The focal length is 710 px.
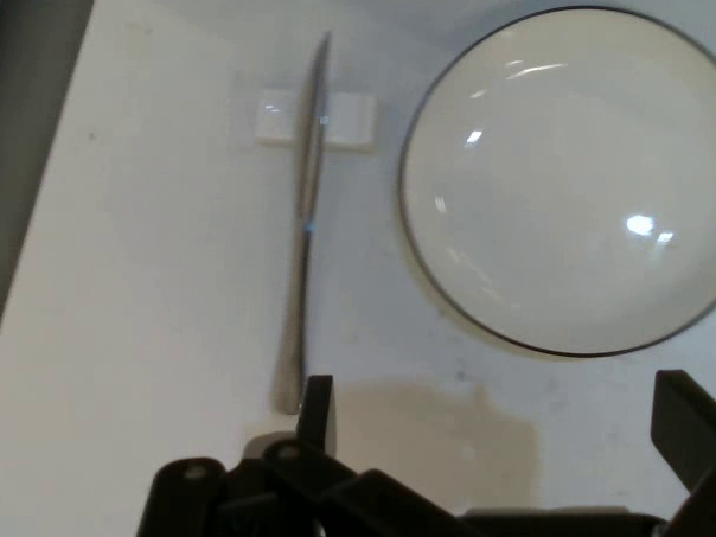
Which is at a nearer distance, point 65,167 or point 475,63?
point 475,63

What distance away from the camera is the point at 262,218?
0.443 metres

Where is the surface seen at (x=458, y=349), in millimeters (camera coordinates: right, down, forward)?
(57, 46, 411)

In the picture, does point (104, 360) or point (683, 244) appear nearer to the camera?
point (683, 244)

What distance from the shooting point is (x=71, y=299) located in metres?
0.465

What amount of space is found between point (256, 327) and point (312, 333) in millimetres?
35

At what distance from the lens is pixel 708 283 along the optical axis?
382 mm

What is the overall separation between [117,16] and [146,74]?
0.152ft

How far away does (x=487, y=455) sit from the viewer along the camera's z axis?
40.2 cm

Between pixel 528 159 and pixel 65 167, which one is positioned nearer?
pixel 528 159

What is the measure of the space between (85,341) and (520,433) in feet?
0.899

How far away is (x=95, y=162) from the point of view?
1.544ft

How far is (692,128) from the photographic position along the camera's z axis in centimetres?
38.8

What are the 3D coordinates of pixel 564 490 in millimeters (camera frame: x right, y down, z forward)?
(112, 121, 392)

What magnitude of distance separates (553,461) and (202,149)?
11.05 inches

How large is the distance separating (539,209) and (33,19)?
16.78 inches

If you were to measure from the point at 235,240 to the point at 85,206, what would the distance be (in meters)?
0.105

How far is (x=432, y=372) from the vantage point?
413 mm

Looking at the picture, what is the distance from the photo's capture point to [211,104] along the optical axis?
457mm

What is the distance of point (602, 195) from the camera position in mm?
399

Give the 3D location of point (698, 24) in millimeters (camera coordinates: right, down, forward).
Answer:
(189, -136, 401)
